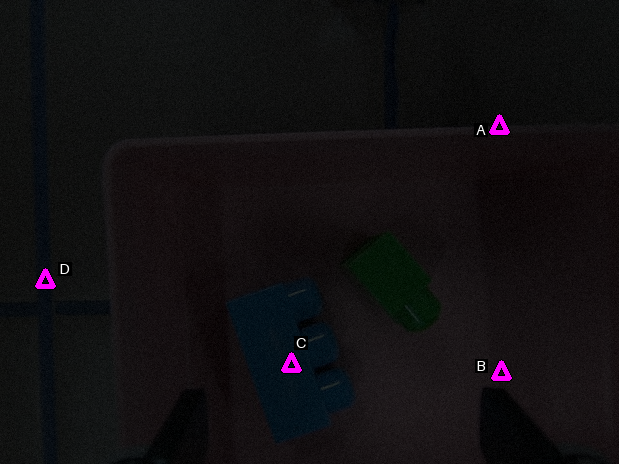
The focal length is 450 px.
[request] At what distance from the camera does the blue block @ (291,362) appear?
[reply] 28.2 cm, roughly.
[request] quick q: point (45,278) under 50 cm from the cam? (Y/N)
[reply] Y
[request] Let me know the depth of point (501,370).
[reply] Its depth is about 31.8 cm.
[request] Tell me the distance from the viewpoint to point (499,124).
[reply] 32.3 cm, roughly.
